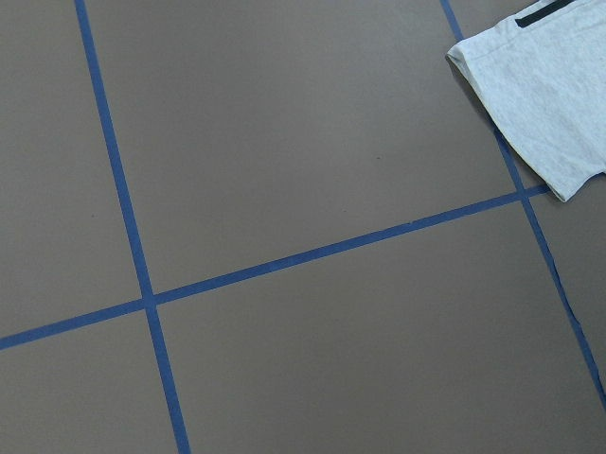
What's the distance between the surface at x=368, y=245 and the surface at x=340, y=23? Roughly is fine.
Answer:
approx. 25 cm
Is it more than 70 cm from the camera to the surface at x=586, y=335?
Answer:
nope
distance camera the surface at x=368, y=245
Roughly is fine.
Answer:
approx. 45 cm
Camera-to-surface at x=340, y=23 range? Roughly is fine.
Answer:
approx. 49 cm
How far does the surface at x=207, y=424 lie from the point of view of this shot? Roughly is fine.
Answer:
approx. 40 cm
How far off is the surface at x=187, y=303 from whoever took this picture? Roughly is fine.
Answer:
approx. 41 cm
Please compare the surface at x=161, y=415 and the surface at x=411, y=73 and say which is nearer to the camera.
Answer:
the surface at x=161, y=415
